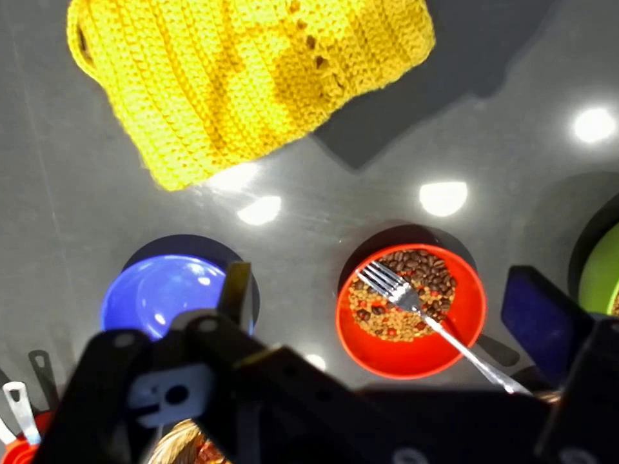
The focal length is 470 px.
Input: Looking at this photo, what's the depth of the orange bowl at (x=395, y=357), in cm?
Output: The camera is 46.8 centimetres from the orange bowl at (x=395, y=357).
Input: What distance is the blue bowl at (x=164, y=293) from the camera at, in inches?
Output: About 18.4 inches.
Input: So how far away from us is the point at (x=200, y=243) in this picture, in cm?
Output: 45.5 centimetres from the camera.
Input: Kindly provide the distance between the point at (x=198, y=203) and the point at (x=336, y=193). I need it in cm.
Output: Approximately 13.1 centimetres.
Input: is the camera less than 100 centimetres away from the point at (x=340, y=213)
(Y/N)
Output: Y
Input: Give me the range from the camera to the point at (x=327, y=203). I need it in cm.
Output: It's 45.2 centimetres away.
